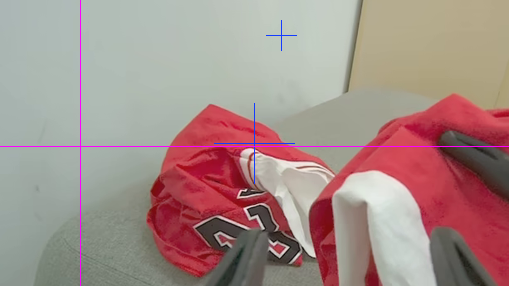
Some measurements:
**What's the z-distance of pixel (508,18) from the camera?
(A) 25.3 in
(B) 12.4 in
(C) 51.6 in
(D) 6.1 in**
C

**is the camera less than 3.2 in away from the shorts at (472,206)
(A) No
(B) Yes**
A

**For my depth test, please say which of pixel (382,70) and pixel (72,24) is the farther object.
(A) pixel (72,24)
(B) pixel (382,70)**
B

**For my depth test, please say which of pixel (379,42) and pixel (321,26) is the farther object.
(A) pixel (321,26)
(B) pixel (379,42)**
B

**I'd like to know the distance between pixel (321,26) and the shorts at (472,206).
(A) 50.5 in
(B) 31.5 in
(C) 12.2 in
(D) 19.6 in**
A

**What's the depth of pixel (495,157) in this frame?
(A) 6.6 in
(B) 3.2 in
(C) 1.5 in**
A

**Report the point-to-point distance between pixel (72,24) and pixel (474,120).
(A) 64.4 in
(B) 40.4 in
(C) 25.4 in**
C

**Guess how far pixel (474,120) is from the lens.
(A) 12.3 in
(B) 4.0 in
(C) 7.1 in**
C

